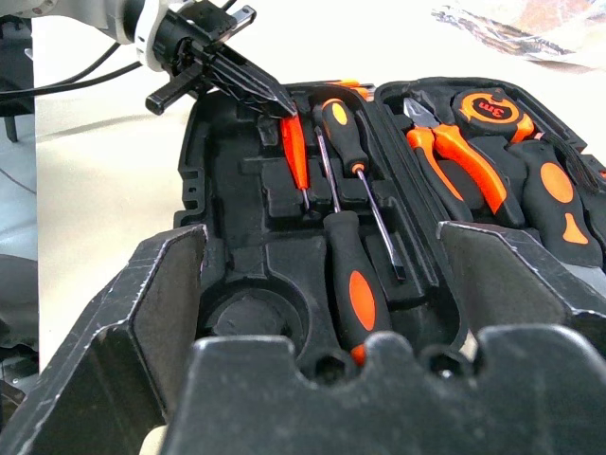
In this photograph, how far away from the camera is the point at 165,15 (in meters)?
0.249

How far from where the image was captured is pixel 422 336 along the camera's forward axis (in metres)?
0.185

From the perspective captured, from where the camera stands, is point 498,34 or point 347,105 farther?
point 498,34

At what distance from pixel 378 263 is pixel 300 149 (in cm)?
9.8

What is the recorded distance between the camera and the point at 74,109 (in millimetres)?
326

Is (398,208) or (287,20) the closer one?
(398,208)

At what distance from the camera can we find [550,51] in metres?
0.396

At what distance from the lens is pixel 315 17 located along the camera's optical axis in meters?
0.481

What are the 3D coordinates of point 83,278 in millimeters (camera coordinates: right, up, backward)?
(-125, -31, -215)

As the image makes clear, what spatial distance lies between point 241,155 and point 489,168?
0.566 feet

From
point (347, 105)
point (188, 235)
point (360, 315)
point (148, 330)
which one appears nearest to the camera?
point (148, 330)

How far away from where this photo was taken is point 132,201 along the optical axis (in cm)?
25.5

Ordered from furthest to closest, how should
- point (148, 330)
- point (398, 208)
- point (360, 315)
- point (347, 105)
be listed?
point (347, 105) > point (398, 208) > point (360, 315) > point (148, 330)

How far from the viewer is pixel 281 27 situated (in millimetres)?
454

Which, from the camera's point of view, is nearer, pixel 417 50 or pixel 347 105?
pixel 347 105

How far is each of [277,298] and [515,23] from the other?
16.76 inches

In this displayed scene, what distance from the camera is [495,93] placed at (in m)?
0.317

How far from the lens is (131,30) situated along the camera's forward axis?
0.849 ft

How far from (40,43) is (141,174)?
263 mm

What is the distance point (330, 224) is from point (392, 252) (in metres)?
0.039

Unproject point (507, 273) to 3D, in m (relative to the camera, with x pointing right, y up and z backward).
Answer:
(0.039, -0.009, -0.071)

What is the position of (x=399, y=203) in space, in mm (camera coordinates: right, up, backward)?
(62, 14, -236)

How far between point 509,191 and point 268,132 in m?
0.171
